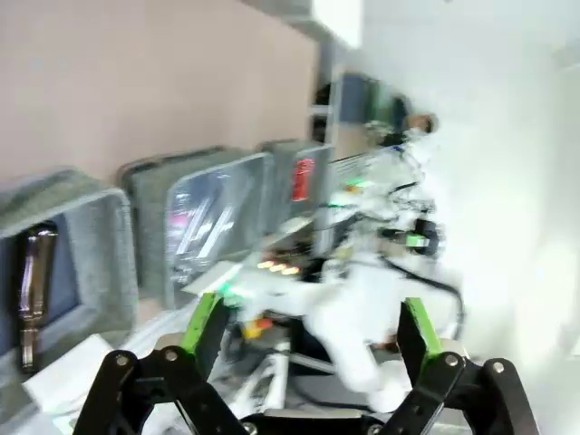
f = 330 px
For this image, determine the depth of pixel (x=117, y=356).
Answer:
approximately 9.0 cm
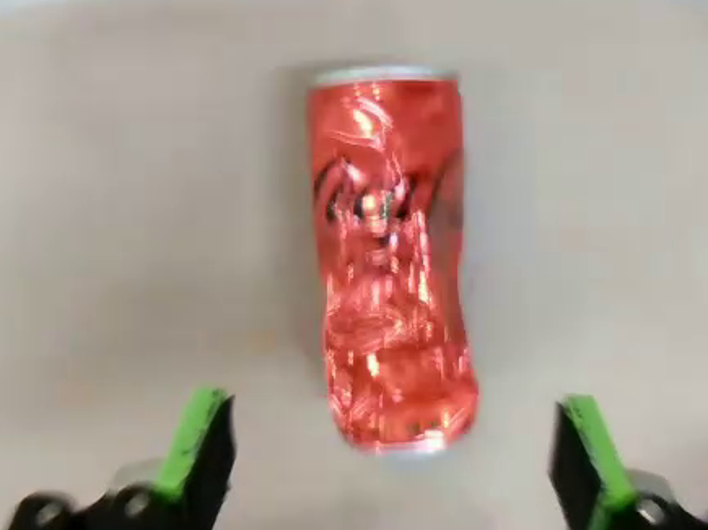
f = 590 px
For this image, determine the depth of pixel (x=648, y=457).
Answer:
approximately 28.0 cm
